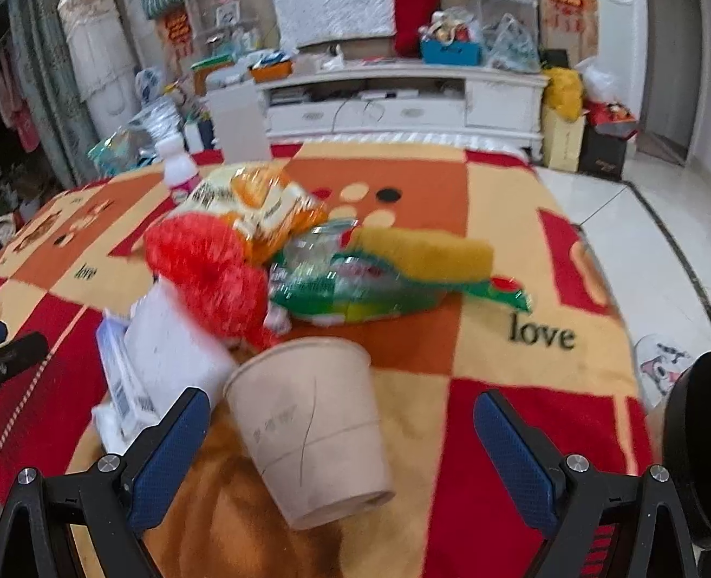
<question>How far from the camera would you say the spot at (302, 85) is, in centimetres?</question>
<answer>about 163.9 cm</answer>
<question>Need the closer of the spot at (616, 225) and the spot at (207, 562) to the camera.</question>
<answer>the spot at (207, 562)</answer>
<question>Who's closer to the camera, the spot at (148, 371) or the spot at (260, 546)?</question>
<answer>the spot at (260, 546)</answer>
